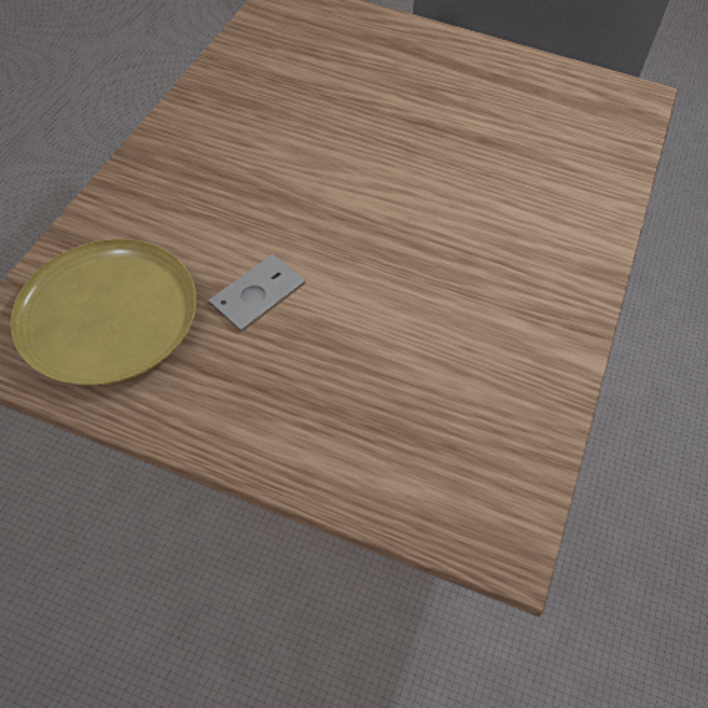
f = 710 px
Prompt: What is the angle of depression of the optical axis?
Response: ~58 degrees.

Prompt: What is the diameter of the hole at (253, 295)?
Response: ~0.04 meters.

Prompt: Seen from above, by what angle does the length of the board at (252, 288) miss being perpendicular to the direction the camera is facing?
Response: ~45 degrees.

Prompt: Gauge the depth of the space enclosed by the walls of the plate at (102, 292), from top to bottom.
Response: ~0.02 meters.

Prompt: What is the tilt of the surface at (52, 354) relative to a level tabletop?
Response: ~1 degree.

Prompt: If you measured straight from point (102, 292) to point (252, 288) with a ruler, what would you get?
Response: ~0.24 meters.

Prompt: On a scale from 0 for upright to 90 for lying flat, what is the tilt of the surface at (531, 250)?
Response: ~90 degrees.

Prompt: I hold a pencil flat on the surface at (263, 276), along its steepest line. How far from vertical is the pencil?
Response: ~90 degrees.

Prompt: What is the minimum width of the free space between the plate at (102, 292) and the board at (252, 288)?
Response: ~0.02 meters.

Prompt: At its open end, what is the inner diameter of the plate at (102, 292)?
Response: ~0.27 meters.

